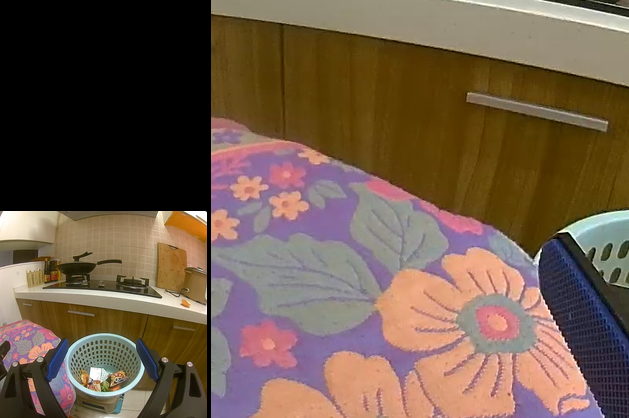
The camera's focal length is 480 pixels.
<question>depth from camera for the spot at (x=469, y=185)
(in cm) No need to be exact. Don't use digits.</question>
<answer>fifty-three centimetres</answer>
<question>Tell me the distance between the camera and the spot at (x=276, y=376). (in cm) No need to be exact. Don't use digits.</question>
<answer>twenty centimetres</answer>
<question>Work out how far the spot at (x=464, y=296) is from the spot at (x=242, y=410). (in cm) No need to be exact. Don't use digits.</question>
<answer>thirteen centimetres</answer>
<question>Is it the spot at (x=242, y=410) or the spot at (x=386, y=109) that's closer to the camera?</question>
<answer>the spot at (x=242, y=410)</answer>
